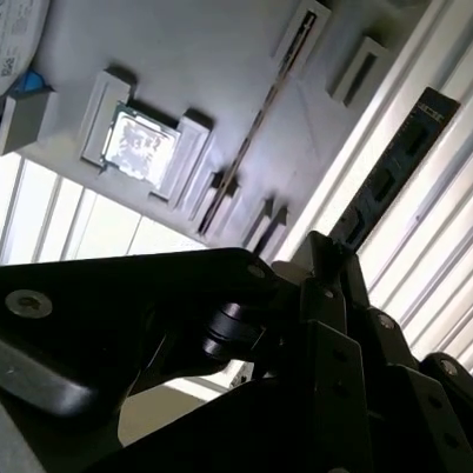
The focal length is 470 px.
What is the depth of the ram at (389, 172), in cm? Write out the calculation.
Real span: about 5.3 cm
Opposite edges: (340, 242), (444, 96)
Span in pixels = sqrt((444 - 340)^2 + (242 - 96)^2) = 179 px
Distance from the camera = focal length * real span / span in pixels = 470 * 5.3 / 179 = 13.9 cm
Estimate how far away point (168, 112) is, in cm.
26.8
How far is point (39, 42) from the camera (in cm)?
25.0
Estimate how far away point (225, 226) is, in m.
0.304
